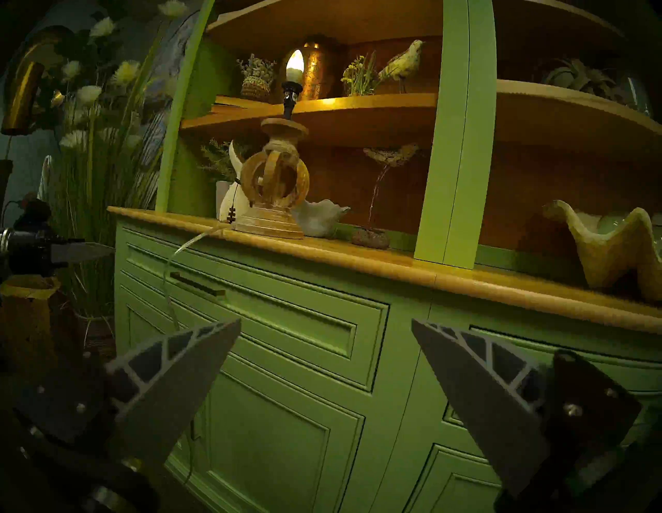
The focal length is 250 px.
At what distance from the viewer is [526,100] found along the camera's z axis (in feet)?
1.258

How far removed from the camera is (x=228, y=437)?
0.507 metres

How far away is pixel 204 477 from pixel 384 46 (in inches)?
54.75

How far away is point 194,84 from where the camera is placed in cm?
79.2

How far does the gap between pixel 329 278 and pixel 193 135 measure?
2.639 feet

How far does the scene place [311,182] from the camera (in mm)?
880

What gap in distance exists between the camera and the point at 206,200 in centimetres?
93.7

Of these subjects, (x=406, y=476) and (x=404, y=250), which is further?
(x=404, y=250)

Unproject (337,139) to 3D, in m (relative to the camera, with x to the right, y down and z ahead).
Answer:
(0.032, -0.346, 0.738)

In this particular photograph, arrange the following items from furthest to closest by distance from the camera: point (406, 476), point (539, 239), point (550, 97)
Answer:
1. point (539, 239)
2. point (550, 97)
3. point (406, 476)

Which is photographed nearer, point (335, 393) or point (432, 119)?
point (335, 393)

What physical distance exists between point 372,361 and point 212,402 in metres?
0.408

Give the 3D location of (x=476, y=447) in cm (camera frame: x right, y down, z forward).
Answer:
(20.1, 25.9, 28.5)

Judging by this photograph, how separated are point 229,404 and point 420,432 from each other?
38.7 centimetres

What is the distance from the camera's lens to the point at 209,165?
814 millimetres

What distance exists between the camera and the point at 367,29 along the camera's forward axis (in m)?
0.684

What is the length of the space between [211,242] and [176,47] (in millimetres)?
1541

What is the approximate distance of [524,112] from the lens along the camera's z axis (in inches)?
16.78

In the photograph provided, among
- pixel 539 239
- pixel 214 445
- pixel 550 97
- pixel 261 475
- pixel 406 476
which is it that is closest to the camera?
pixel 406 476

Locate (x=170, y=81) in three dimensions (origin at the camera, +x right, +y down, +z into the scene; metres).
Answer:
(-0.756, -0.835, 1.047)

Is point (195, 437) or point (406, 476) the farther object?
point (195, 437)

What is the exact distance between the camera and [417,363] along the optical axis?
322 mm

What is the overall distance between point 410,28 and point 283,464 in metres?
1.156
